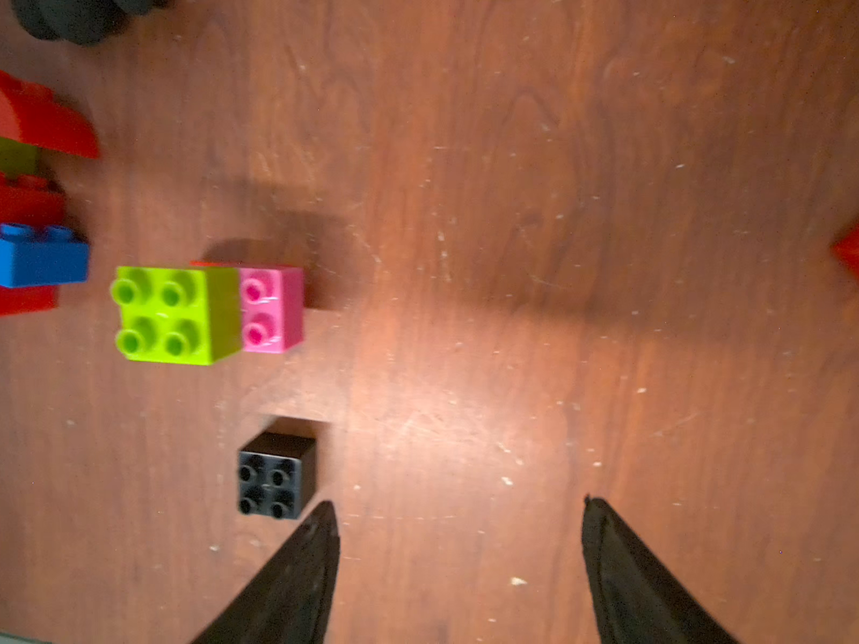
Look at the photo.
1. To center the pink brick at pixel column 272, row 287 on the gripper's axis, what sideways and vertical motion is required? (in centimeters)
Left: 7.7 centimeters; up: 3.3 centimeters
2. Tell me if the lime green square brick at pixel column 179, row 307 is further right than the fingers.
No
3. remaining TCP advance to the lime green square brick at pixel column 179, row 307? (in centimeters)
4.9 centimeters
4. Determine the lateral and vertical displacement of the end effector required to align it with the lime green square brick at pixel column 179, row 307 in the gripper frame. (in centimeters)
Left: 9.8 centimeters; up: 3.5 centimeters
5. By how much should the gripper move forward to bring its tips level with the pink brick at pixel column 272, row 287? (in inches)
2.7 inches
